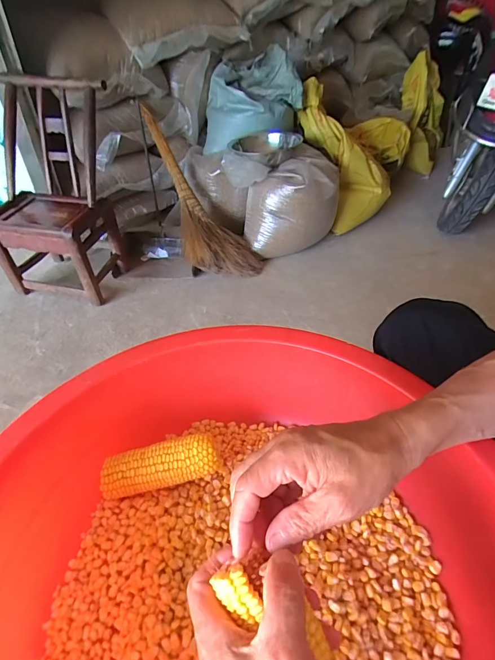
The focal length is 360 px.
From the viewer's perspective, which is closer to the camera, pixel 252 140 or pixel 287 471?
pixel 287 471

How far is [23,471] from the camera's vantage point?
1.201ft

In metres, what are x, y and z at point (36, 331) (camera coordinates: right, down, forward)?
(-0.694, 0.005, 1.185)

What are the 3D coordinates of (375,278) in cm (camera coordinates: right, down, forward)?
(51.9, -20.6, 145.4)

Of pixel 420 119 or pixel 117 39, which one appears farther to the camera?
pixel 420 119

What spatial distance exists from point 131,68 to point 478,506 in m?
1.63

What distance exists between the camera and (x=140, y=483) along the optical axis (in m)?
0.42

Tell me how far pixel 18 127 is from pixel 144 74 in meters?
0.49

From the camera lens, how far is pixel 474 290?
1.44 meters

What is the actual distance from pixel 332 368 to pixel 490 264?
142.0cm

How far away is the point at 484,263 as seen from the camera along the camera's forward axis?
4.910 ft

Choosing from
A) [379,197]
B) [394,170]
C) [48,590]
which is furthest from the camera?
[394,170]

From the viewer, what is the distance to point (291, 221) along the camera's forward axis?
1407 millimetres

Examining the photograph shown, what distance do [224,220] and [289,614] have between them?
1424mm

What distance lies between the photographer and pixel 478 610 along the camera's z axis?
12.25 inches

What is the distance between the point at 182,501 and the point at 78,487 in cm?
12.4

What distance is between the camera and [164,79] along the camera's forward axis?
1433 millimetres

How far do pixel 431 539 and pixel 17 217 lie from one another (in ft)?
4.97

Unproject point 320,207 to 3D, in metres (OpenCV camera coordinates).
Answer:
(0.294, -0.492, 1.450)

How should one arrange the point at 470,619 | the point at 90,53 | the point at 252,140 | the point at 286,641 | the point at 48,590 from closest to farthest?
the point at 286,641
the point at 470,619
the point at 48,590
the point at 90,53
the point at 252,140

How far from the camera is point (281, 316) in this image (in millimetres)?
1230

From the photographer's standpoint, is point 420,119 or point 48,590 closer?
point 48,590

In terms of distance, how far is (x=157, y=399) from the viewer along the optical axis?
18.89 inches
